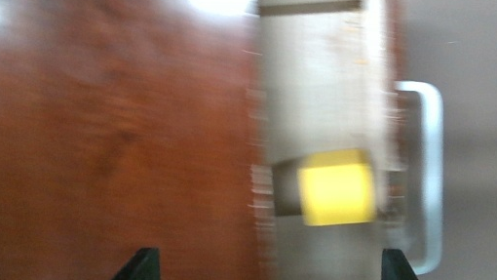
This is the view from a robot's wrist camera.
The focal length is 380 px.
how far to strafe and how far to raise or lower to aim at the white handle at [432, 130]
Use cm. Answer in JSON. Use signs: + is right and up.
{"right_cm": 17.1, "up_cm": 1.9}
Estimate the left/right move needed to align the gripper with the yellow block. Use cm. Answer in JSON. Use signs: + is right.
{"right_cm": 4.2}
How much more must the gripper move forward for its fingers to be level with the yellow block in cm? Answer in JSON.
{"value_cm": 12.8}
